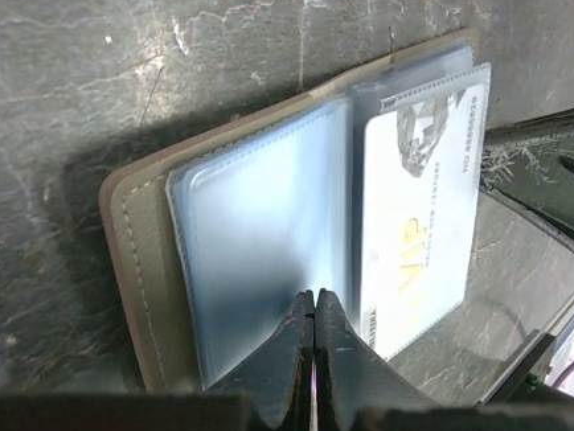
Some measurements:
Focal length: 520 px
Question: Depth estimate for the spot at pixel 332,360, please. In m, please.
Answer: 0.093m.

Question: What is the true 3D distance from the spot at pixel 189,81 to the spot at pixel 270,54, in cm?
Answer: Somewhere around 2.4cm.

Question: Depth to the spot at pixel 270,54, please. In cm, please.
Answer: I'd estimate 12.3cm.

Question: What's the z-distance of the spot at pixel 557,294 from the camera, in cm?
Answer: 48.0cm or so.

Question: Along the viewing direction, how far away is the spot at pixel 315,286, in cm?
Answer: Roughly 14.7cm.

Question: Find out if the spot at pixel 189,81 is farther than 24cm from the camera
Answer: No.

